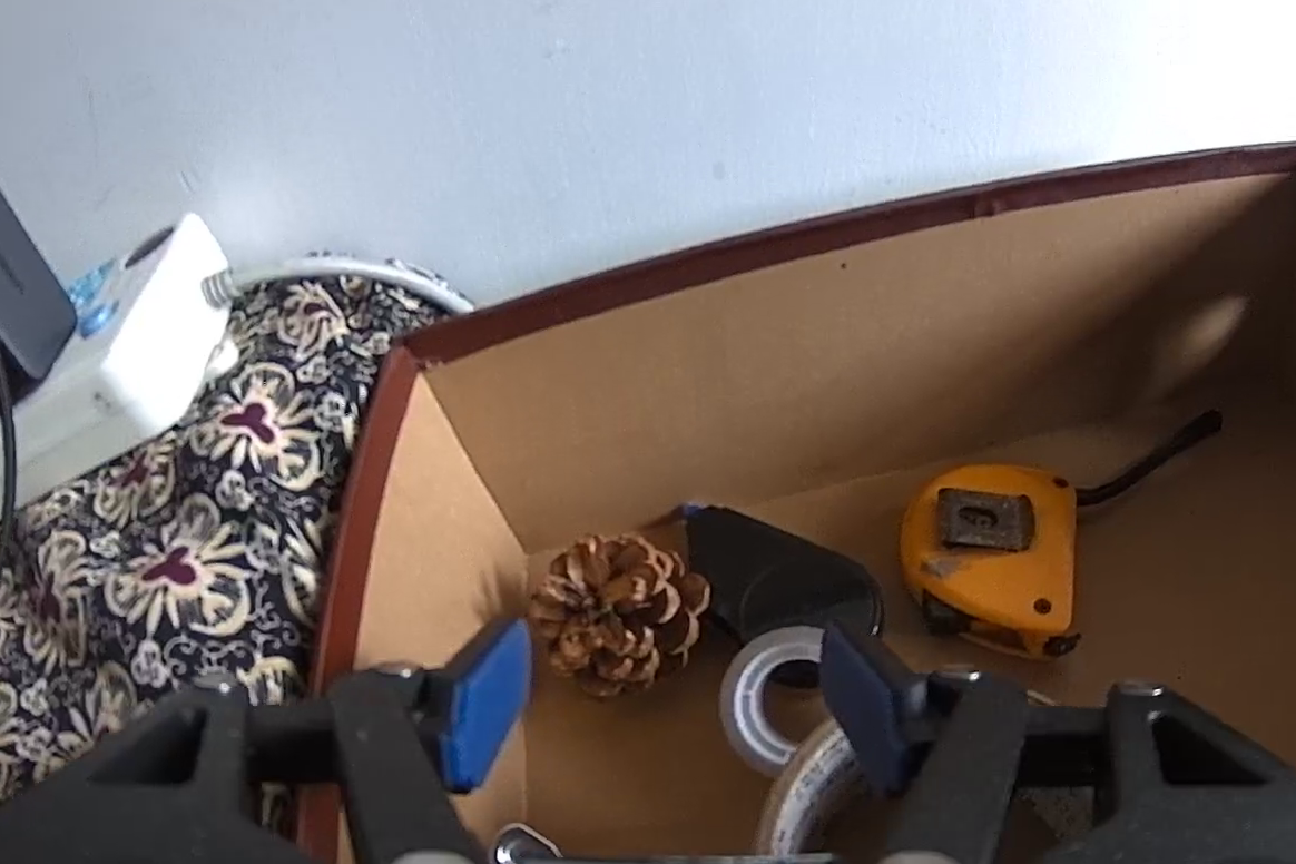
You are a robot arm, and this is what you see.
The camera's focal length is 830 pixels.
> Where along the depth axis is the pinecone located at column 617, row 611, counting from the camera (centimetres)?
23.9
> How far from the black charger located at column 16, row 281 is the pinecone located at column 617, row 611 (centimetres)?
20.7
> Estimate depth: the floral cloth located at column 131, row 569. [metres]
0.165
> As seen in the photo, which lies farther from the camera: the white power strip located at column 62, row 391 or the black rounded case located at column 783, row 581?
black rounded case
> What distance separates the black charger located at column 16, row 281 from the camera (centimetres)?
17.9
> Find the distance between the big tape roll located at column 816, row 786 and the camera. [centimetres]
17.9
